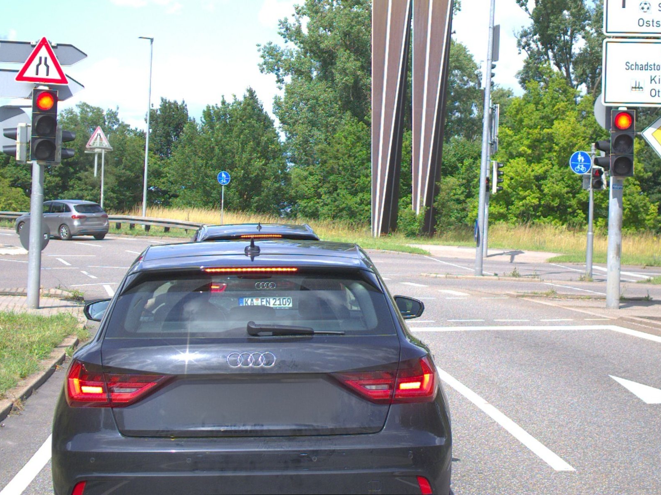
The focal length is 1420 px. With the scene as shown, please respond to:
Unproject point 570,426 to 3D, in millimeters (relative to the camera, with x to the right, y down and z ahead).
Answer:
(1762, 1305, 10414)

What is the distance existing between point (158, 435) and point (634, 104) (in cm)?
1897

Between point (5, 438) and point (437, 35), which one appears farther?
point (437, 35)

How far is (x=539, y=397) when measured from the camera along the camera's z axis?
39.7 feet

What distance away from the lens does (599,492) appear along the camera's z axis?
26.3ft

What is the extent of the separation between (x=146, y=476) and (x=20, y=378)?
22.0 feet

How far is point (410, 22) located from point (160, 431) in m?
60.1

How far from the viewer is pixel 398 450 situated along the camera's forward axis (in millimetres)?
5775

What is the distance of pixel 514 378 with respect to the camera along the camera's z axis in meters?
13.5

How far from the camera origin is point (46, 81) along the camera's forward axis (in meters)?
22.0

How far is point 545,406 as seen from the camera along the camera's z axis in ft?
37.9

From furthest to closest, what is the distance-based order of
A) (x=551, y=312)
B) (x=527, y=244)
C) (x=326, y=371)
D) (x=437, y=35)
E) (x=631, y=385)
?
(x=437, y=35) > (x=527, y=244) > (x=551, y=312) > (x=631, y=385) > (x=326, y=371)

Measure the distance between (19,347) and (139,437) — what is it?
9616mm

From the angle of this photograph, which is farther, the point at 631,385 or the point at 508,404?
the point at 631,385

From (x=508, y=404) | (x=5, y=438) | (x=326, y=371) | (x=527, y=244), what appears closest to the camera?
(x=326, y=371)

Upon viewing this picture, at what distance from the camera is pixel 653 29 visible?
23.5 metres

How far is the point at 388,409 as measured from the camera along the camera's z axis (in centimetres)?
574

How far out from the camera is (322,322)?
20.3 ft

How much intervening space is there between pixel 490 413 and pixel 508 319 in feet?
31.5

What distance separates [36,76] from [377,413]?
1728cm

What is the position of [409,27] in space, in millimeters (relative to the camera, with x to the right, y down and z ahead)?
(3593, -9990, 64517)

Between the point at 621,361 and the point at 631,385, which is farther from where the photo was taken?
the point at 621,361

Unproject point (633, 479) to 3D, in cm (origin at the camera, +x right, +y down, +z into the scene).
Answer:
(179, 136, 840)
